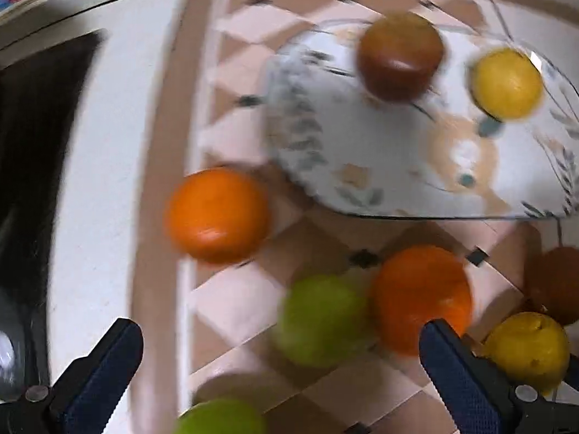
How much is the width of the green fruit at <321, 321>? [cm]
Roughly 5.2 centimeters
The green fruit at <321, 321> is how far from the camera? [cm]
Roughly 16.2 centimeters
